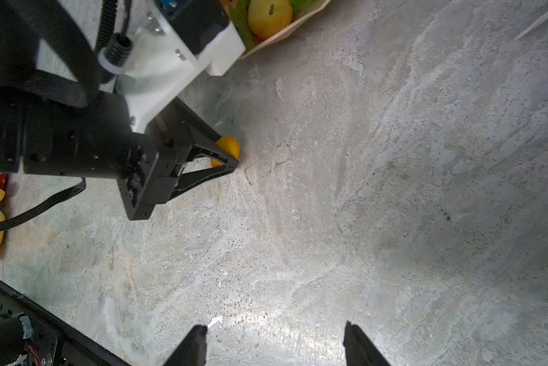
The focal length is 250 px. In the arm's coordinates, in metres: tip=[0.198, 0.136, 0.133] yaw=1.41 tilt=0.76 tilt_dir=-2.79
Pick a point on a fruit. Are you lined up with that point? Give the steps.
Fruit: pixel (229, 147)
Where the gripper would land if lowered straight down: (335, 288)
Gap right in the picture ≈ -0.099 m
Gap up in the picture ≈ 0.126 m
Picture right, in the arm's axes = (cos(yaw), sin(yaw)) = (cos(1.41), sin(1.41)) = (0.160, 0.987)
Picture up, in the arm's axes = (-sin(yaw), cos(yaw)) = (-0.987, 0.160)
Move = gap right × picture right + gap up × picture up = -0.099 × (0.160, 0.987) + 0.126 × (-0.987, 0.160) = (-0.140, -0.078) m
Goal = tip + move = (0.198, 0.136) + (-0.140, -0.078) = (0.058, 0.058) m
Length of the move = √((-0.140)² + (-0.078)²) = 0.160 m
Lined up (within 0.02 m)? 0.160 ≥ 0.02, so no
